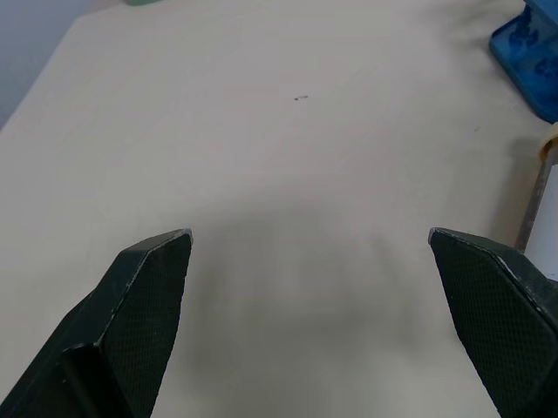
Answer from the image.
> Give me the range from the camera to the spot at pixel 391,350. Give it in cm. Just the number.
11.6
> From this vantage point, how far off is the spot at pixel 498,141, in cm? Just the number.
19.0
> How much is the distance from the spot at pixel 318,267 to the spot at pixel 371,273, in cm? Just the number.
2.4
